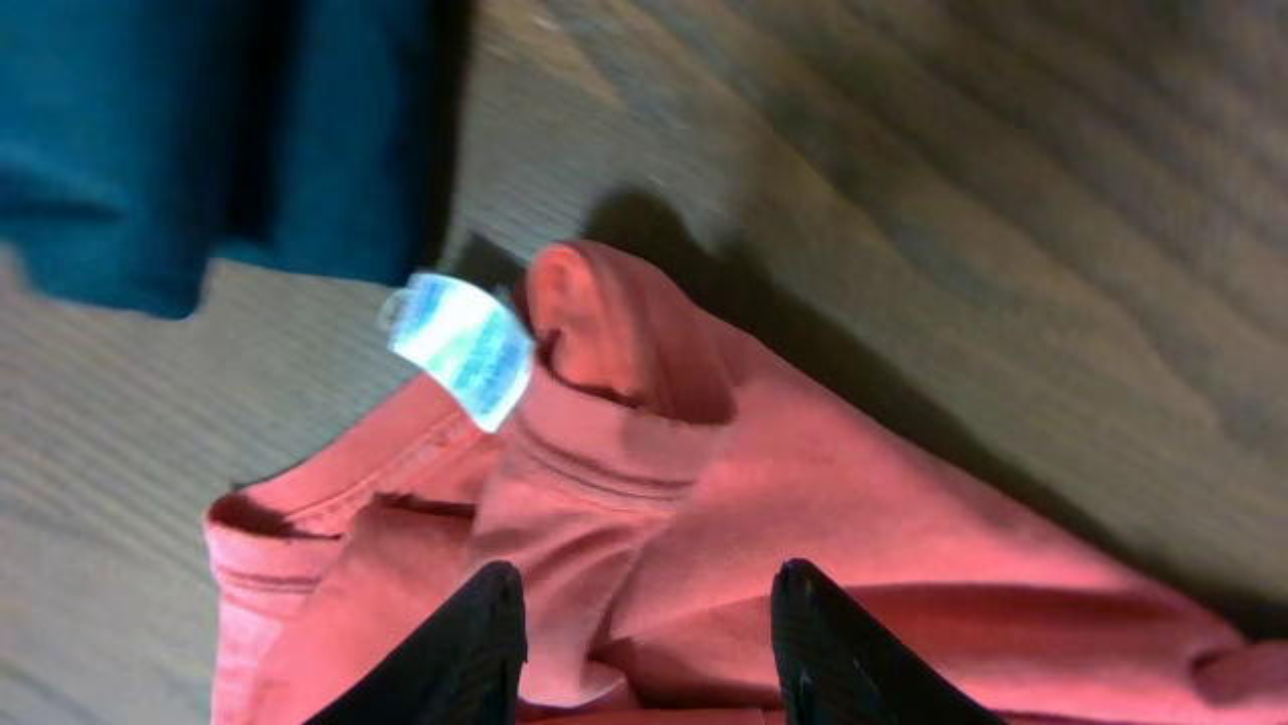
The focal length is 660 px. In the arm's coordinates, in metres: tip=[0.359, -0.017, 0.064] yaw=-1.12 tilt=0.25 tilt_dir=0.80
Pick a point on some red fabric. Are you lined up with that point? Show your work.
Red fabric: pixel (677, 470)
Spot straight below the gripper: (661, 484)
Gap right in the picture ≈ 0.004 m
Gap up in the picture ≈ 0.003 m
Picture right, in the arm's axes = (cos(yaw), sin(yaw)) = (cos(-1.12), sin(-1.12)) = (0.436, -0.900)
Picture up, in the arm's axes = (-sin(yaw), cos(yaw)) = (0.900, 0.436)
Move = gap right * picture right + gap up * picture up = 0.004 * (0.436, -0.900) + 0.003 * (0.900, 0.436) = (0.004, -0.002) m
New position = tip + move = (0.359, -0.017) + (0.004, -0.002) = (0.363, -0.019) m
Distance to move = sqrt(0.004^2 + (-0.002)^2) = 0.004 m
Lined up (within 0.02 m)? 0.004 < 0.02, so yes
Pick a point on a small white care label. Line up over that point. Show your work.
Small white care label: pixel (457, 335)
Spot straight below the gripper: (661, 484)
Gap right in the picture ≈ -0.051 m
Gap up in the picture ≈ 0.025 m
Picture right, in the arm's axes = (cos(yaw), sin(yaw)) = (cos(-1.12), sin(-1.12)) = (0.436, -0.900)
Picture up, in the arm's axes = (-sin(yaw), cos(yaw)) = (0.900, 0.436)
Move = gap right * picture right + gap up * picture up = -0.051 * (0.436, -0.900) + 0.025 * (0.900, 0.436) = (0.000, 0.057) m
New position = tip + move = (0.359, -0.017) + (0.000, 0.057) = (0.359, 0.040) m
Distance to move = sqrt(0.000^2 + 0.057^2) = 0.057 m
Lined up before moving (within 0.02 m)? 0.057 >= 0.02, so no
